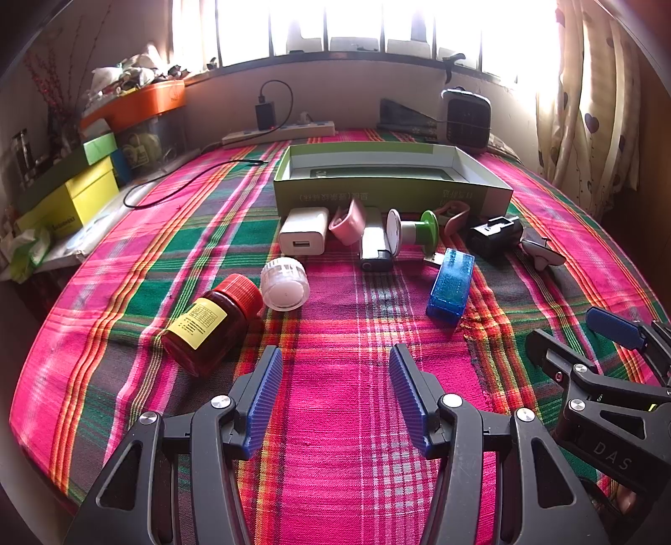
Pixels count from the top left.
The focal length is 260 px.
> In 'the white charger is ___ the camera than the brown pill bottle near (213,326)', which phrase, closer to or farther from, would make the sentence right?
farther from
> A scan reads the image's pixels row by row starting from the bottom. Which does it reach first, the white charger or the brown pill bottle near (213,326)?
the brown pill bottle
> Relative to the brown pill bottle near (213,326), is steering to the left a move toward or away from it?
toward
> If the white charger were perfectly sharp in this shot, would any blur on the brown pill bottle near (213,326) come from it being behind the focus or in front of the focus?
in front of the focus
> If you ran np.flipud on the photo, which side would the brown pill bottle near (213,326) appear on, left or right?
left
